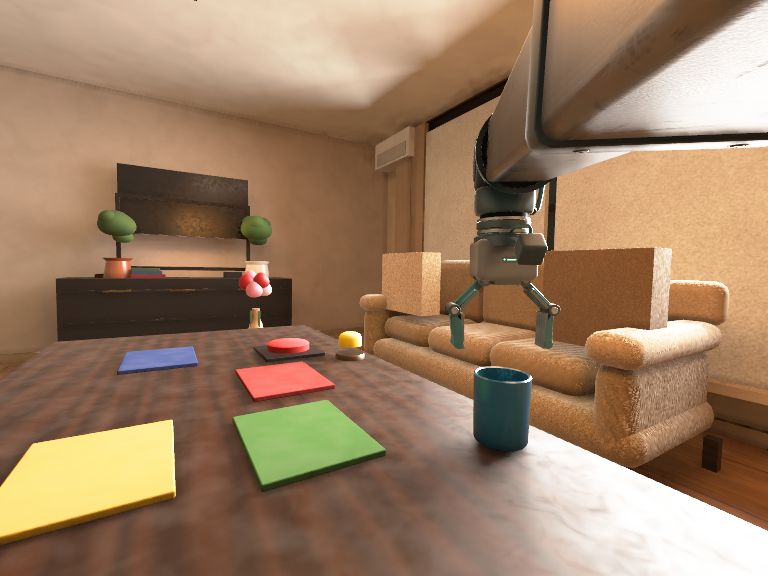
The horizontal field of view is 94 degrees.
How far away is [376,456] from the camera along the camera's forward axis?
1.338 ft

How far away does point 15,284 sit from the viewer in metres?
3.537

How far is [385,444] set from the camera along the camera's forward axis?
0.442 m

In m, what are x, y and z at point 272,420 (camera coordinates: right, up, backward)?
(-0.151, -0.179, -0.486)

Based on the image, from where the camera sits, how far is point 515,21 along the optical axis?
8.810ft

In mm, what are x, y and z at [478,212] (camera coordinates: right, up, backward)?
(114, 91, -435)

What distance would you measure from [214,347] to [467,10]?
9.488 feet

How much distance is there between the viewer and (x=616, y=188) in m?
2.559

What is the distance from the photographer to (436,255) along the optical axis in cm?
274.1

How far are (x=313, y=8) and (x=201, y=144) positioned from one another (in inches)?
94.80

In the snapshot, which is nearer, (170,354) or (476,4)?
(170,354)

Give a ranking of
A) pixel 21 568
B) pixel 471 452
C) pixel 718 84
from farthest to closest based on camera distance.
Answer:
pixel 471 452, pixel 21 568, pixel 718 84

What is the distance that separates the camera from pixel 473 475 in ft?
1.243

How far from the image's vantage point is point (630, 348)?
1.329m

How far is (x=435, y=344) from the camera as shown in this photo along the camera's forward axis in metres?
2.527

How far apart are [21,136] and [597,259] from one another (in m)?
5.051

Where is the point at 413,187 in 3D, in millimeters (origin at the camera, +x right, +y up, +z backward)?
(377, 1286, -4606)

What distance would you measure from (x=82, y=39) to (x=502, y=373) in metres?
4.264

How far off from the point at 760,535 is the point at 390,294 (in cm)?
277.8

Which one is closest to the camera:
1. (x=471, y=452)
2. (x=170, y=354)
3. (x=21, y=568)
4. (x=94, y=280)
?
(x=21, y=568)

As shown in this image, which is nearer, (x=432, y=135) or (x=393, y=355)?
(x=393, y=355)

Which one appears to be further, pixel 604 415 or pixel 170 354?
pixel 604 415

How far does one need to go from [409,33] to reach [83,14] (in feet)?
8.052
